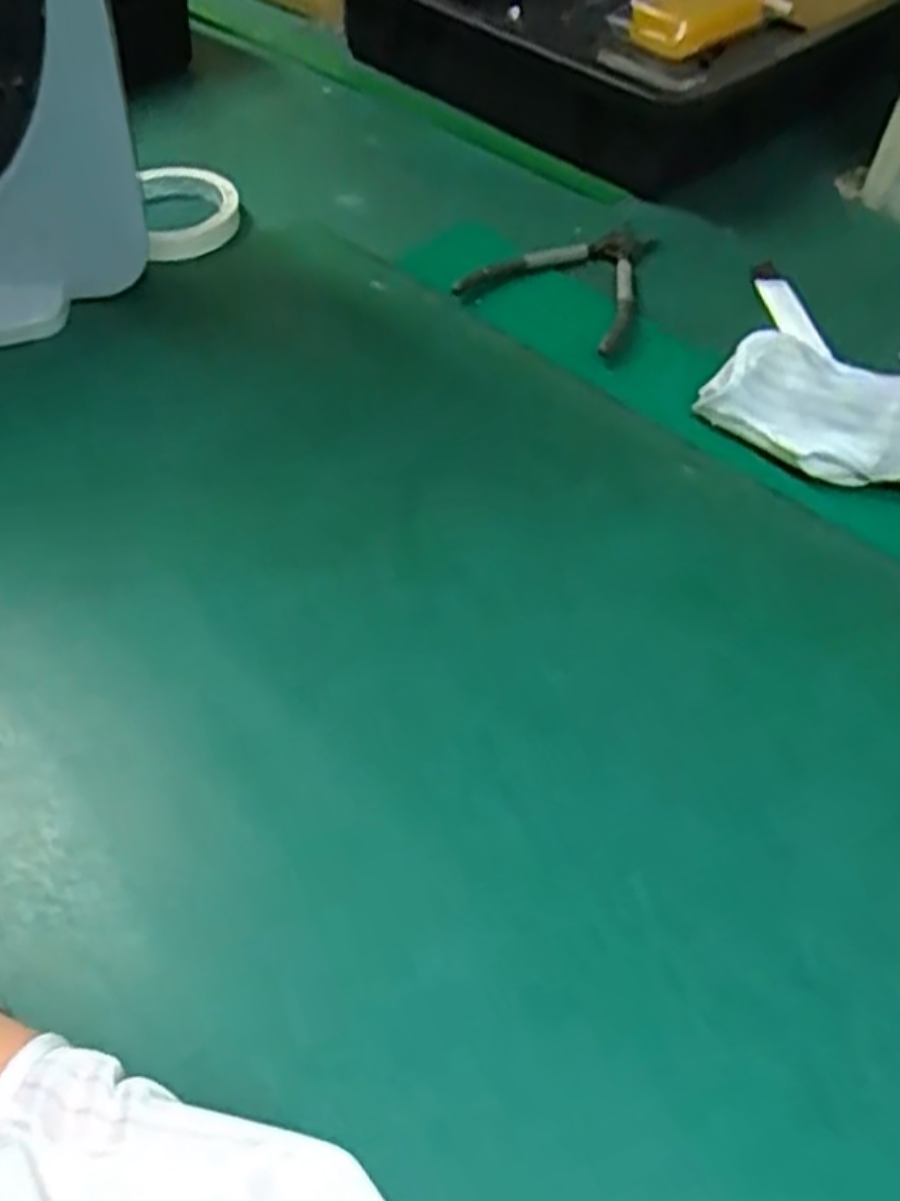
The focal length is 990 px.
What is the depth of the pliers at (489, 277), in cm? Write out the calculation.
Edges: (458, 279), (622, 347)
Actual span parallel to the image plane ≈ 11.3 cm
Apparent span = sqrt((622 - 458)^2 + (347 - 279)^2) = 178 px
Depth = focal length * actual span / apparent span = 990 * 11.3 / 178 = 62.8 cm
